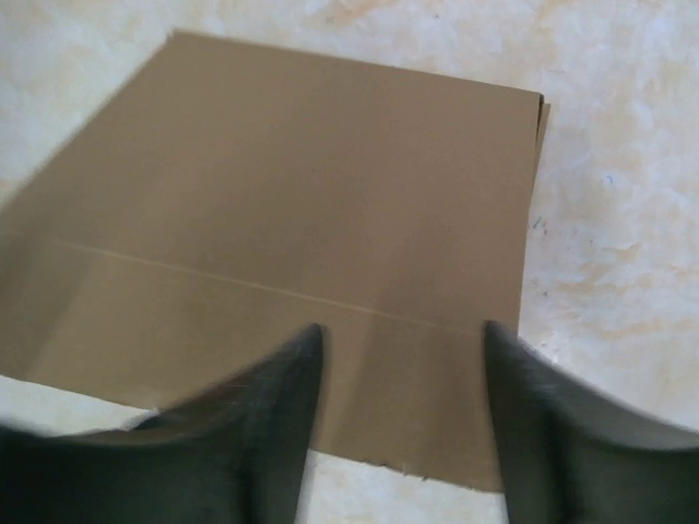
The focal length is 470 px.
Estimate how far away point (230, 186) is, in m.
0.24
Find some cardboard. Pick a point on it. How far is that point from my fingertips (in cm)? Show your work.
Where the fingertips would meet: pixel (403, 330), depth: about 14.9 cm
Cardboard: pixel (288, 188), depth: about 23.8 cm
Ahead = object depth - fingertip depth = 23.8 - 14.9 = 8.9 cm
Right of the fingertips: about -6.0 cm
Down from the fingertips: about -5.9 cm
Total distance = sqrt(ahead^2 + right^2 + down^2) = sqrt(8.9^2 + (-6.0)^2 + (-5.9)^2) = 12.2 cm
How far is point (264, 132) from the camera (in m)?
0.26
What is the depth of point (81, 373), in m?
0.19
